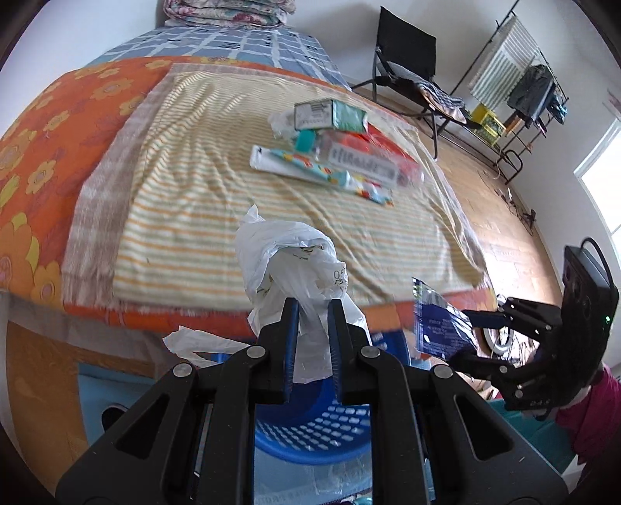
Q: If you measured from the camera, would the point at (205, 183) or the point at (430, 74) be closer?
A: The closer one is the point at (205, 183).
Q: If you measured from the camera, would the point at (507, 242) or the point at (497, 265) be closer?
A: The closer one is the point at (497, 265).
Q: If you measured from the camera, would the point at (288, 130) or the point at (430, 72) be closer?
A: The closer one is the point at (288, 130).
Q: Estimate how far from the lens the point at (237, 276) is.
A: About 8.1 inches from the camera.
